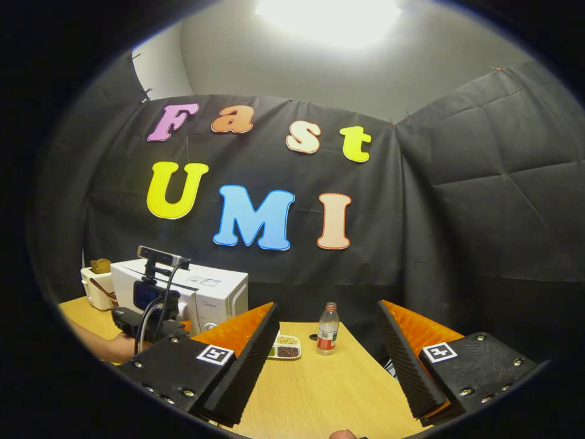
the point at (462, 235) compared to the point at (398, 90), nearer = The point at (462, 235)
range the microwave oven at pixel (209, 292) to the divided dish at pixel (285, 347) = 318 millimeters
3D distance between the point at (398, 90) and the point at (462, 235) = 1498 millimeters
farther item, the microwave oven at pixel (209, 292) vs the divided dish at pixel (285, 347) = The divided dish
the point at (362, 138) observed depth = 982 millimeters
